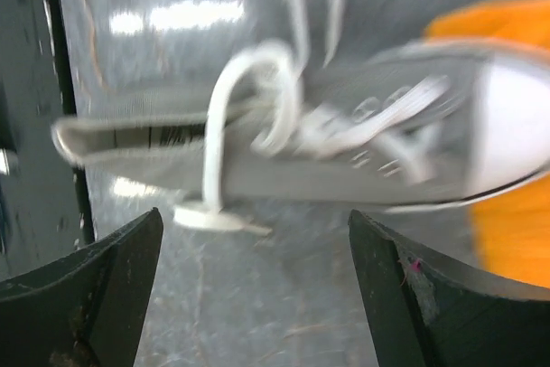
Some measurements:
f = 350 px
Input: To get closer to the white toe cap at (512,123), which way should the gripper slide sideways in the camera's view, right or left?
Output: Right.
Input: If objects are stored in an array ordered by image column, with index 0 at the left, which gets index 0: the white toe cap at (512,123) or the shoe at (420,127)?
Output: The shoe.
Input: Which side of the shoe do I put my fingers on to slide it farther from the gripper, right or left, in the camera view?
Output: Left.
